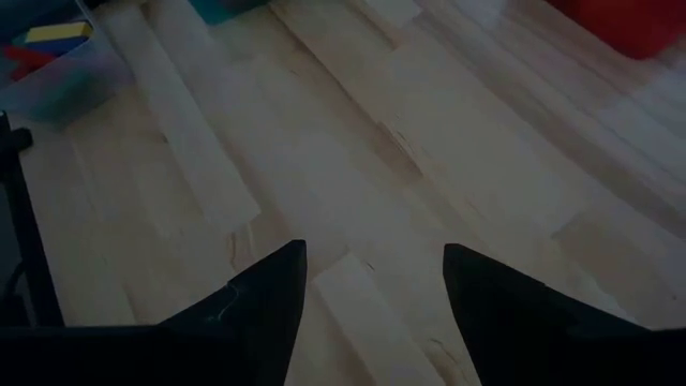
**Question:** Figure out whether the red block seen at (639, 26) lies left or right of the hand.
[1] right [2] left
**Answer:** 1

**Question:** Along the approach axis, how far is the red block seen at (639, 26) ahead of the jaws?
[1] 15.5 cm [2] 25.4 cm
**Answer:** 2

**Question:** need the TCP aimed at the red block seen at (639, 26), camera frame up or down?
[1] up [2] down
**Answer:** 1

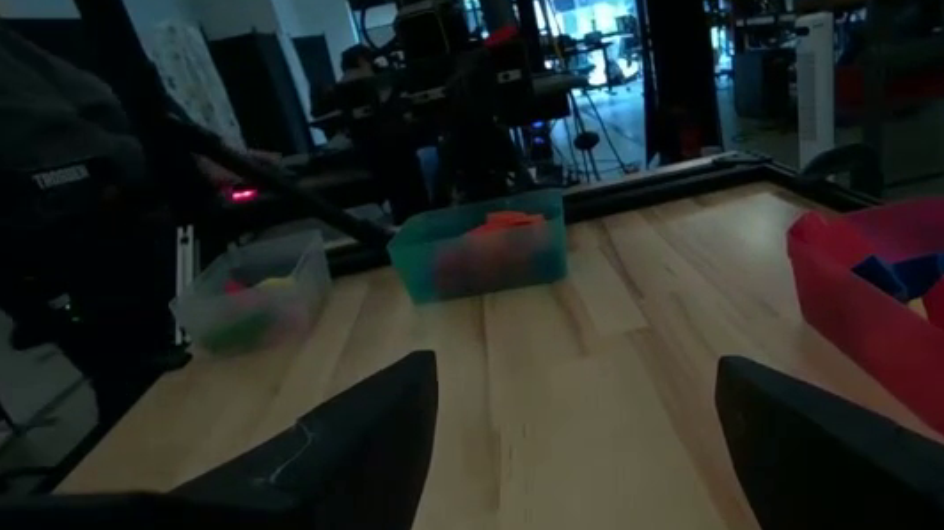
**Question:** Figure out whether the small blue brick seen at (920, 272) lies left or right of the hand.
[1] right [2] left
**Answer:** 1

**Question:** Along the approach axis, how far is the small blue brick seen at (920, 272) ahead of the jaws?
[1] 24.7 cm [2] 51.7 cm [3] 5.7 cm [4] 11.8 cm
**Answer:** 1

